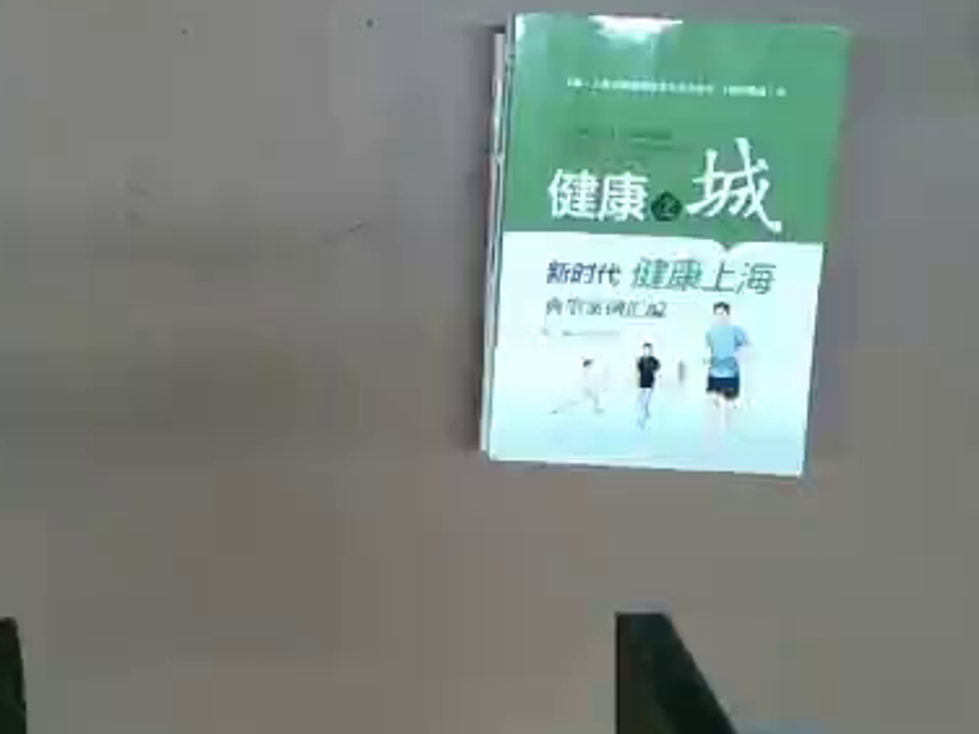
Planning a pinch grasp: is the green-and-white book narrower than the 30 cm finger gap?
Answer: yes
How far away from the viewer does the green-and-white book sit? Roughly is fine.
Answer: about 54 cm
